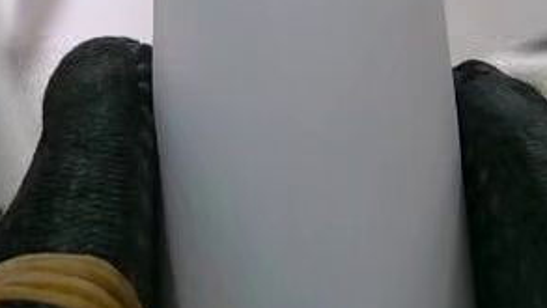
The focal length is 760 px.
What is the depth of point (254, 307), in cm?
7.0
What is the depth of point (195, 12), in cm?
7.9
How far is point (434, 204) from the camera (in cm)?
7.4
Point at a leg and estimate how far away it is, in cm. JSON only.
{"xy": [303, 68], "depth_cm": 7.4}
